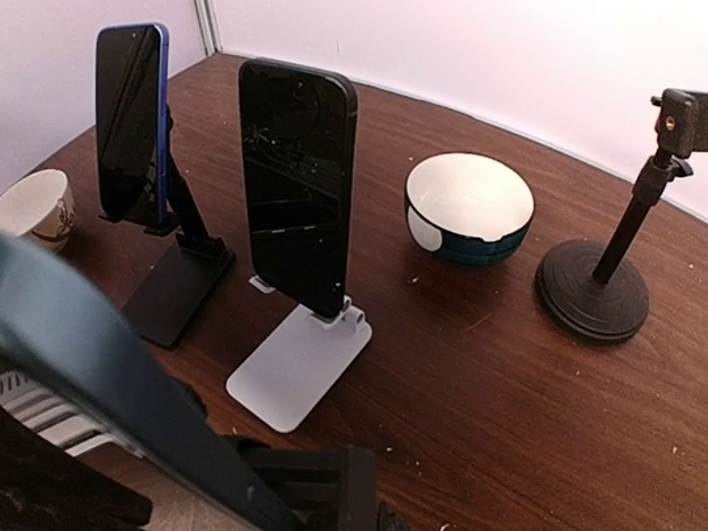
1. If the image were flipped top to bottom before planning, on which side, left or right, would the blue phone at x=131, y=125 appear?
left
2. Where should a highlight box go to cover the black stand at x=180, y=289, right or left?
left
